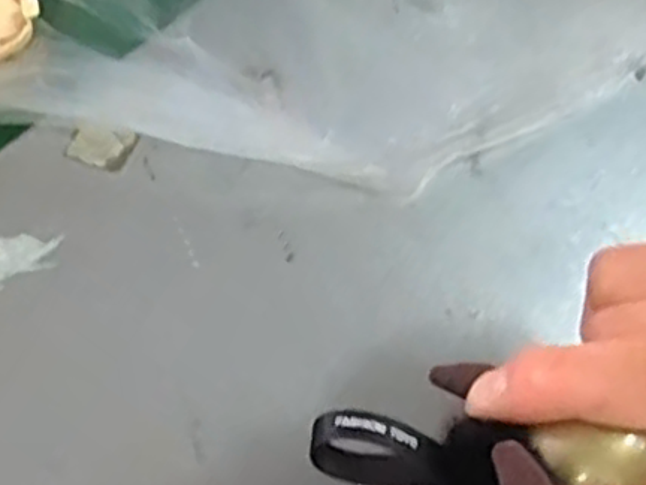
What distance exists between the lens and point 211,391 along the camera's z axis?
1.127 ft

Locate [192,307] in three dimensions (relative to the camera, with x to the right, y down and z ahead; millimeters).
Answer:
(-51, 25, 355)

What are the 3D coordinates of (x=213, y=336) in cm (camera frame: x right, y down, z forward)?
(-4.3, 3.6, 35.1)

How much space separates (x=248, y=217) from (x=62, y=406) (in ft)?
0.34

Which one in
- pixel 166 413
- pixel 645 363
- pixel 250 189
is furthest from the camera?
pixel 250 189

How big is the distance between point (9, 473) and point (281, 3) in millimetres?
225

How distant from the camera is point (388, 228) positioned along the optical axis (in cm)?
37.0

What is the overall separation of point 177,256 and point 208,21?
105 millimetres

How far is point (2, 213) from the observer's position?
1.198 feet

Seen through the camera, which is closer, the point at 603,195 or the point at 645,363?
the point at 645,363

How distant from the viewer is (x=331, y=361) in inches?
13.80

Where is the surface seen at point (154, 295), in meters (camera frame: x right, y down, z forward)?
(-0.066, 0.021, 0.356)

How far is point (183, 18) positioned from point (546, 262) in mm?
183

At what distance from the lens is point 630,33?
0.40m

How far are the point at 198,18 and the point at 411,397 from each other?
0.600 ft

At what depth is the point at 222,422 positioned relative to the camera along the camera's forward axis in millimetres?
340

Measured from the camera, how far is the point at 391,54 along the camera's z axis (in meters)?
0.39

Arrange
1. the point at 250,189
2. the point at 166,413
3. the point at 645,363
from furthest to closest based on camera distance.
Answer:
the point at 250,189
the point at 166,413
the point at 645,363

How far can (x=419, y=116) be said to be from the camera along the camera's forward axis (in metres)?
0.37

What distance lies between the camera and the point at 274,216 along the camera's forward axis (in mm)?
370

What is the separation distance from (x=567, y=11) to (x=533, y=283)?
12.3 cm

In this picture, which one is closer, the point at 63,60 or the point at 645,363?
the point at 645,363

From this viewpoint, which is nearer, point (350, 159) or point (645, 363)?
point (645, 363)
